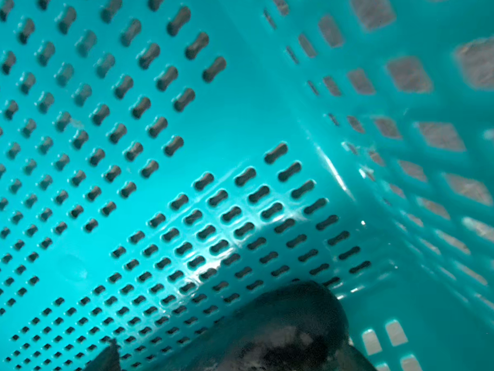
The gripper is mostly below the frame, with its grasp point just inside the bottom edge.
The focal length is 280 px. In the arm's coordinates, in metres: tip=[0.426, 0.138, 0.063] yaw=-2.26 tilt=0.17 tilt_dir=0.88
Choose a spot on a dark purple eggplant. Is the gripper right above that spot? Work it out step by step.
Dark purple eggplant: pixel (240, 363)
Spot straight below the gripper: (241, 266)
Error right in the picture ≈ 0.003 m
Error up in the picture ≈ -0.018 m
Picture right, in the arm's axes = (cos(yaw), sin(yaw)) = (cos(-2.26), sin(-2.26)) = (-0.636, -0.772)
Picture up, in the arm's axes = (-sin(yaw), cos(yaw)) = (0.772, -0.636)
Move = error right × picture right + error up × picture up = 0.003 × (-0.636, -0.772) + (-0.018) × (0.772, -0.636) = (-0.016, 0.009) m
Target = tip + move = (0.426, 0.138) + (-0.016, 0.009) = (0.410, 0.147) m
Distance to move = √((-0.016)² + 0.009²) = 0.018 m
Lined up (within 0.02 m)? 0.018 < 0.02, so yes
